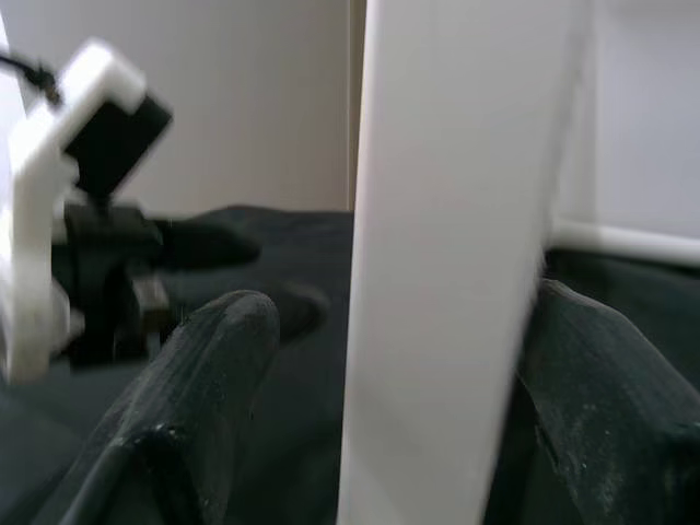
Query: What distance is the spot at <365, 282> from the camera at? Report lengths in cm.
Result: It's 9.1 cm away.
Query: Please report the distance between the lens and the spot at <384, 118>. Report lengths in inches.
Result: Roughly 3.2 in from the viewpoint.
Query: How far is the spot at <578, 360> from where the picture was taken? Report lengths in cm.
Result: That's 7.0 cm.
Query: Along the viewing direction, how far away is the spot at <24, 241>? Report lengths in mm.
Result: Estimated at 144 mm.
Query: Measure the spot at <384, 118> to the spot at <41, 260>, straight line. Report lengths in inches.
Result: It comes to 5.2 in.
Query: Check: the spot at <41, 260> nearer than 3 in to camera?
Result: no
